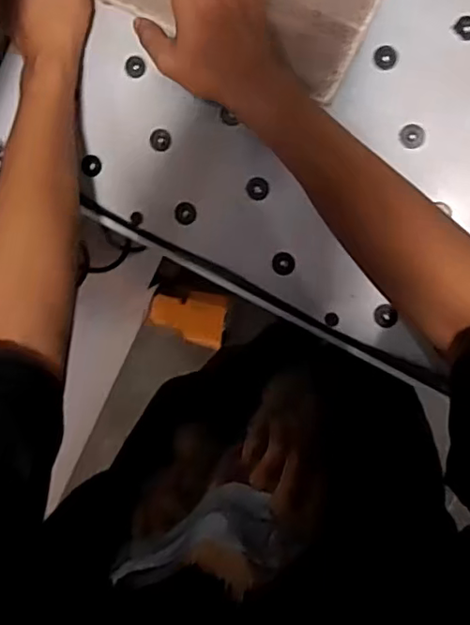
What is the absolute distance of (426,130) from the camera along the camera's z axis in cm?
46.5

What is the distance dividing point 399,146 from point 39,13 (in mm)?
323

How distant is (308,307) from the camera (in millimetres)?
519

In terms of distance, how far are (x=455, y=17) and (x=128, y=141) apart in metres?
0.31

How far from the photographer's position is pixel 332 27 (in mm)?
459

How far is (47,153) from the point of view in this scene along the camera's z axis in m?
0.45

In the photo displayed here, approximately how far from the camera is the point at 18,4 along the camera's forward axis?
0.46 metres

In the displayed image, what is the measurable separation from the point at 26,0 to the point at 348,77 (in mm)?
279

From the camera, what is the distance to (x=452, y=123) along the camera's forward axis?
45.9 cm

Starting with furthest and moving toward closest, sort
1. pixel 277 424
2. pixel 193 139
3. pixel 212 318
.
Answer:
1. pixel 212 318
2. pixel 193 139
3. pixel 277 424

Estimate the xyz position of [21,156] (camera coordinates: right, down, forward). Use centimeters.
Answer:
(-16.5, -12.2, 44.3)

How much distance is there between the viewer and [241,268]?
52.8 cm

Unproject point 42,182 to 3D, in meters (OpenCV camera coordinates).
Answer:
(-0.146, -0.101, 0.441)

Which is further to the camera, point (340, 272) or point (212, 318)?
point (212, 318)

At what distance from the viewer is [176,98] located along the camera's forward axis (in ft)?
1.63

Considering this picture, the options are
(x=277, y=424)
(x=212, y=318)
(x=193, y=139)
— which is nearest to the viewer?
(x=277, y=424)

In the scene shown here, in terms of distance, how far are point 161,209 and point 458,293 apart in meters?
0.28

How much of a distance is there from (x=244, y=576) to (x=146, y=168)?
1.148 feet

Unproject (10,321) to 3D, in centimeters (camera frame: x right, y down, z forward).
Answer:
(-14.7, 0.3, 40.3)

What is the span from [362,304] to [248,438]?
0.615ft

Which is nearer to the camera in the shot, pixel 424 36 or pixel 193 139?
pixel 424 36

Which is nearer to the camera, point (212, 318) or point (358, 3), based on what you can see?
point (358, 3)

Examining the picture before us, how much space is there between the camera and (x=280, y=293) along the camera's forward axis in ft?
1.72
